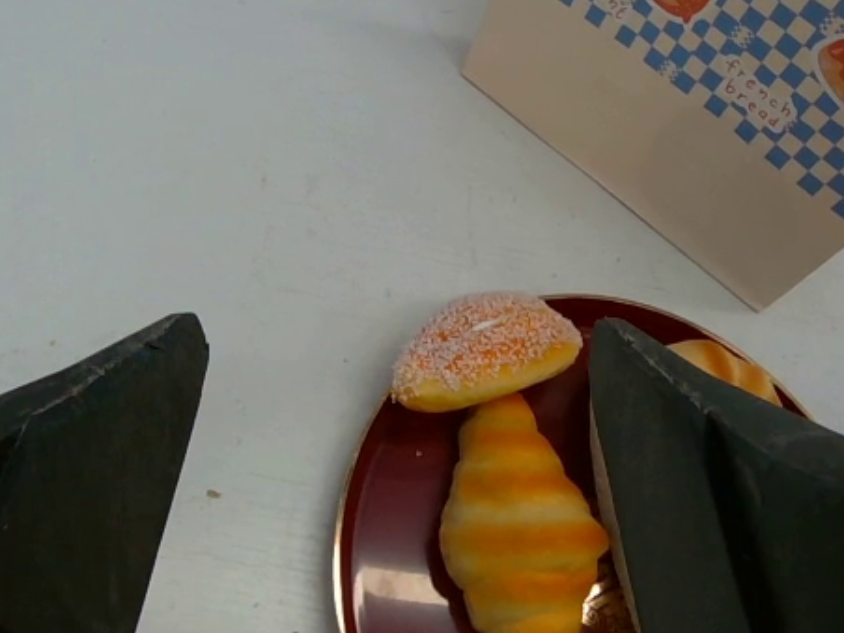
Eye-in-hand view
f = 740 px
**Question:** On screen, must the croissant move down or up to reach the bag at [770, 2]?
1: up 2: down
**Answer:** 1: up

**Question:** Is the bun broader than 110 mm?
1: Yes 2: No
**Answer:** 2: No

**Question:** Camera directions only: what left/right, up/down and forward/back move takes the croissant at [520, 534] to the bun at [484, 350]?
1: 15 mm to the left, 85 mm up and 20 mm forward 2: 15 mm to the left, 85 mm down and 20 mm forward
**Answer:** 1: 15 mm to the left, 85 mm up and 20 mm forward

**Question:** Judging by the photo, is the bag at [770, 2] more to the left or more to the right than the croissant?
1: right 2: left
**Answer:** 1: right

